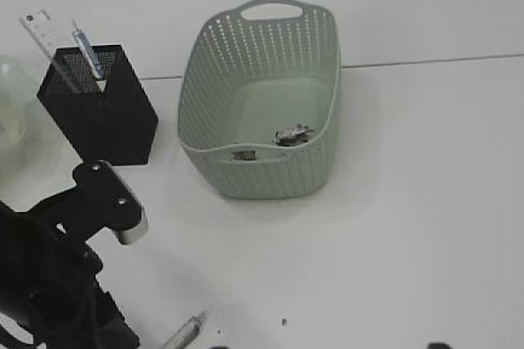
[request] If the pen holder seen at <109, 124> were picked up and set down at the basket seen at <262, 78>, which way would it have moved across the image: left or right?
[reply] right
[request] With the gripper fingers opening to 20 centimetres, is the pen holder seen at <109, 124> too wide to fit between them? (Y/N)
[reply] N
